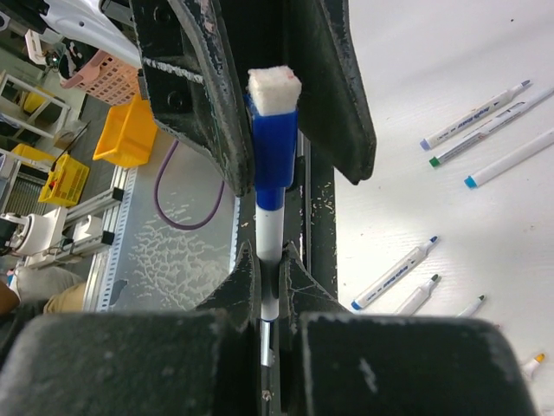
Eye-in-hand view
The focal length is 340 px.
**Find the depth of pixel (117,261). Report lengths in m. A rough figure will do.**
roughly 0.71 m

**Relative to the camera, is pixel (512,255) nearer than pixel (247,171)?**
no

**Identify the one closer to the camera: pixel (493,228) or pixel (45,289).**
pixel (493,228)

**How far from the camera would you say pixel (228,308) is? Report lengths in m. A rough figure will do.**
roughly 0.08 m

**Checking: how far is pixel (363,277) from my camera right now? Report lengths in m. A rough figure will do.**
roughly 0.37 m

